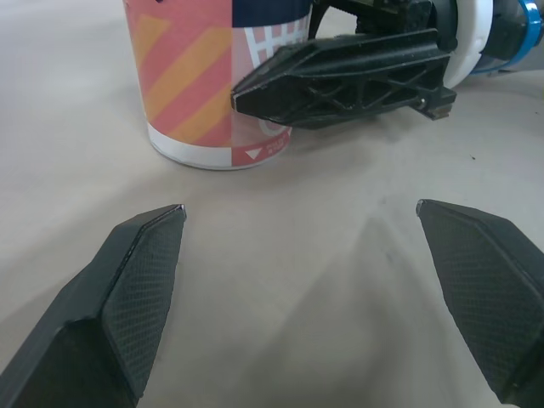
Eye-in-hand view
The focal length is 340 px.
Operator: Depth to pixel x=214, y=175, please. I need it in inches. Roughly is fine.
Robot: 6 inches
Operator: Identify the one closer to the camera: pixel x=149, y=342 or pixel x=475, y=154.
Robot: Pixel x=149, y=342
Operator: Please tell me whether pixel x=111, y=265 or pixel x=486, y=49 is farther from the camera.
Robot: Pixel x=486, y=49
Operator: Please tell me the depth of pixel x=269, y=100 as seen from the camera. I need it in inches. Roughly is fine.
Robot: 5 inches
